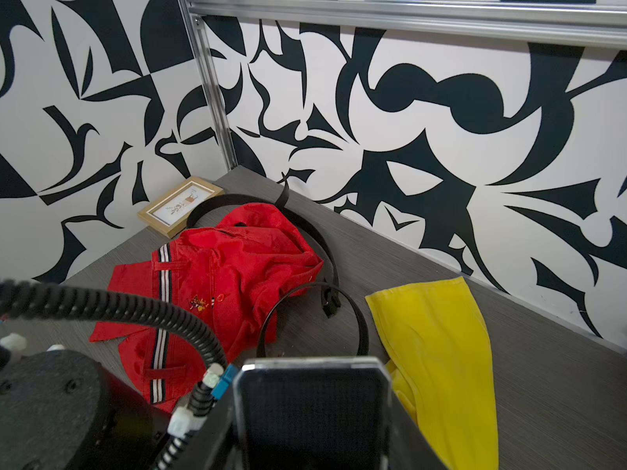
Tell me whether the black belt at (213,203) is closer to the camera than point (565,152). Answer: no
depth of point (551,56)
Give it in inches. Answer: Depth: 13.0 in.
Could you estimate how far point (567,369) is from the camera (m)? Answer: Roughly 0.432 m from the viewpoint.
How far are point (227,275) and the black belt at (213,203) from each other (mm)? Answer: Just about 342 mm.
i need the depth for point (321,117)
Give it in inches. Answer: Looks like 23.6 in.
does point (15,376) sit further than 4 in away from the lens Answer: yes
